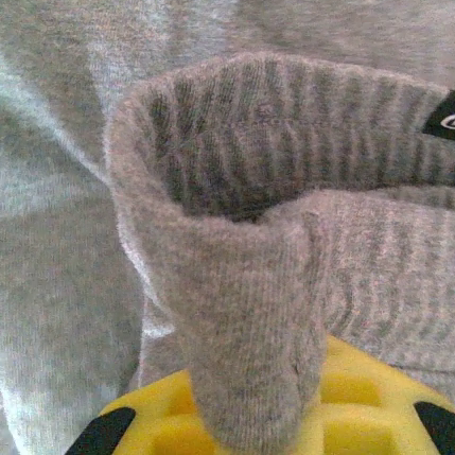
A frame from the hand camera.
Input: If the arm reached for the image centre instead of the ribbed waistband at pixel (x=360, y=254), which way would it need to shift to reach the ribbed waistband at pixel (x=360, y=254), right or left?
Output: Right.
Input: To push the ribbed waistband at pixel (x=360, y=254) out of the shot without it ever being centred, should the camera turn left or right?
Output: Left.
